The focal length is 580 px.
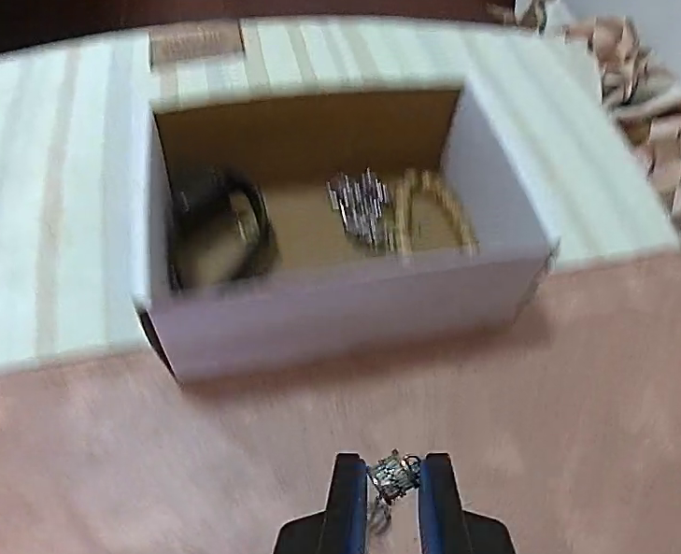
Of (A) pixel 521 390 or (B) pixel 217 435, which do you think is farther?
(A) pixel 521 390

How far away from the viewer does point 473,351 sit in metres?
0.29

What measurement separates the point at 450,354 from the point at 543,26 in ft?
2.83

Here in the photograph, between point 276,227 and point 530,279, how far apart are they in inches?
5.57

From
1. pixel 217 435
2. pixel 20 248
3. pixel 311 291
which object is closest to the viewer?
pixel 311 291

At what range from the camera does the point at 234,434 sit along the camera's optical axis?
256 millimetres

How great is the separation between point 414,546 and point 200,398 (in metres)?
0.12

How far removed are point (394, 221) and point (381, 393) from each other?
106mm

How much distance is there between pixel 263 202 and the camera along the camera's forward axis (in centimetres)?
30.8

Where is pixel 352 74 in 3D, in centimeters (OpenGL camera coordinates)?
(0.7, 15.1, -40.9)

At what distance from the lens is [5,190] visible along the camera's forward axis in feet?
1.07

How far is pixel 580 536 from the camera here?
0.24 meters

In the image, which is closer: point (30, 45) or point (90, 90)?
point (90, 90)

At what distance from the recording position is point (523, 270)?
0.829 feet

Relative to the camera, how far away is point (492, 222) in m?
0.30

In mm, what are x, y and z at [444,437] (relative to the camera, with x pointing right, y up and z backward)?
(49, -76, -261)

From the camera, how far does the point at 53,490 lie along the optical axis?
232mm

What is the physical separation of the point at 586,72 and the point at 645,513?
15.50 inches

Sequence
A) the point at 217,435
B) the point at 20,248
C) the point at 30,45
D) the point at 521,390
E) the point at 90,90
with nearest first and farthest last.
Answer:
the point at 217,435 → the point at 521,390 → the point at 20,248 → the point at 90,90 → the point at 30,45

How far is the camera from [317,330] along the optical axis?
257 mm

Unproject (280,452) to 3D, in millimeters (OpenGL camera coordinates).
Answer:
(-28, -80, -253)

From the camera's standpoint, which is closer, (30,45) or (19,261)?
(19,261)

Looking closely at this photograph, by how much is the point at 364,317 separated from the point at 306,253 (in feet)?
0.23
